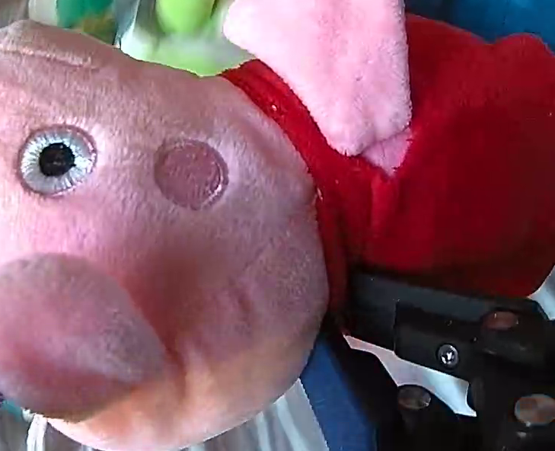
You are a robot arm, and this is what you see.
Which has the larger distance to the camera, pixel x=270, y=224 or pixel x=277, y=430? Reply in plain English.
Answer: Pixel x=277, y=430 is the more distant one.
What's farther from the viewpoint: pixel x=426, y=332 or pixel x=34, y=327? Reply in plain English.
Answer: The more distant is pixel x=426, y=332.
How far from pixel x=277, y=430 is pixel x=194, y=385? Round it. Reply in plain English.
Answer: Best guess: 19 centimeters.
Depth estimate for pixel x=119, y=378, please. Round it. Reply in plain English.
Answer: Estimated at 8 centimeters.
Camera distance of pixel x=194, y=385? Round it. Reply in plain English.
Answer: About 9 centimeters.
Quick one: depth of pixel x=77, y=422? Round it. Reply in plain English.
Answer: Its depth is about 8 centimeters.
